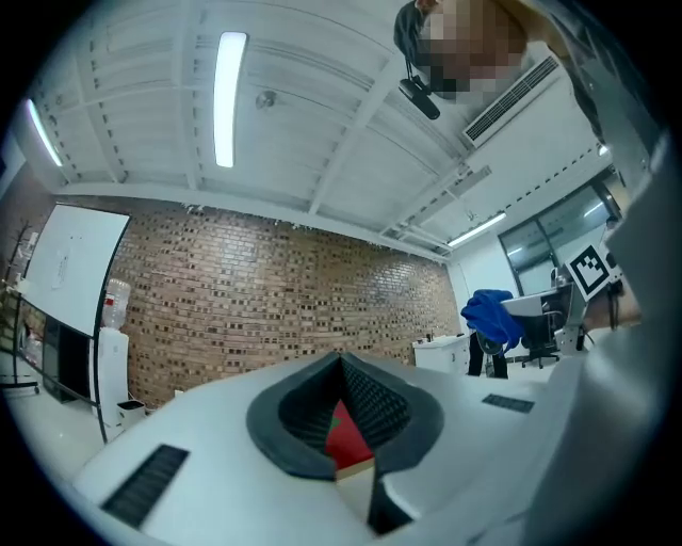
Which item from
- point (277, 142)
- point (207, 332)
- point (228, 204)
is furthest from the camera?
point (228, 204)

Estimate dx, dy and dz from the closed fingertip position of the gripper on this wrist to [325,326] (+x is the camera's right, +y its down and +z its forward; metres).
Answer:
(-0.217, 0.664, 1.918)

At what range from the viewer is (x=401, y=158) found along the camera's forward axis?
6.447 feet

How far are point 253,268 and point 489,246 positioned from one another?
5148 millimetres

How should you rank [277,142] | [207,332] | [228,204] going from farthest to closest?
1. [228,204]
2. [277,142]
3. [207,332]

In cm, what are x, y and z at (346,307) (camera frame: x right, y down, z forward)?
(7.4, 51.7, 227.7)

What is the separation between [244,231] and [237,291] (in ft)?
2.777

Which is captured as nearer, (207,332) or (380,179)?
(207,332)

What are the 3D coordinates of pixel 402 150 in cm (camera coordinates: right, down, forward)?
(82.4, -164.5, 182.6)

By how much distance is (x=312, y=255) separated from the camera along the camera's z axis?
2.346 meters

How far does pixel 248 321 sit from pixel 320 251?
4.554ft

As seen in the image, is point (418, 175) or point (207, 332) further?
point (418, 175)

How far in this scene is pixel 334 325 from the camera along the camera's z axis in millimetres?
2088

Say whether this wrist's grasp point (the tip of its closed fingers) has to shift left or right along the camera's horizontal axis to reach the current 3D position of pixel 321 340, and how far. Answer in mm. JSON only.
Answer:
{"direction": "left", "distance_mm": 264}

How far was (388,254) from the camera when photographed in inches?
123.61

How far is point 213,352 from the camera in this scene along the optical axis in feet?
4.431

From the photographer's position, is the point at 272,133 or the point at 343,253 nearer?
the point at 272,133

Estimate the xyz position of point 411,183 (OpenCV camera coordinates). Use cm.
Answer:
(117.0, -146.5, 238.4)

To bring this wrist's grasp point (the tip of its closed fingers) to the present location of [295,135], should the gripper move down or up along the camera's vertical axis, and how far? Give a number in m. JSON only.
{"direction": "up", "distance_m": 1.733}

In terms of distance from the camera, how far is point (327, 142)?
1.737 metres

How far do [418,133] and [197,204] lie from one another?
3191 millimetres

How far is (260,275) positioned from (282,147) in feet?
5.563

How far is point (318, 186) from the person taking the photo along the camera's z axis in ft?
7.582

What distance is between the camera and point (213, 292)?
156.7 cm

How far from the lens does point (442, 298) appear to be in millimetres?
3562

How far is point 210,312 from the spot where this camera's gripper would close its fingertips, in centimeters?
204.1

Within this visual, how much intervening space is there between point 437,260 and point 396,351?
2.874 metres
